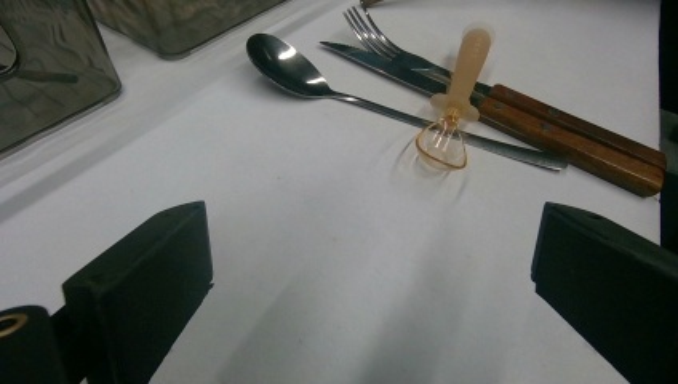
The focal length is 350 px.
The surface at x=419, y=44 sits 25 centimeters from the camera.
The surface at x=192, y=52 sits 21 centimeters from the camera.
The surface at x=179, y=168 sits 16 centimeters from the camera.
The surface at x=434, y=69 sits 22 centimeters from the camera.
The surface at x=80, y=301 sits 5 centimeters from the camera.
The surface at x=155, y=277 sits 6 centimeters from the camera.
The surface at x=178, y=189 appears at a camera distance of 15 centimeters.
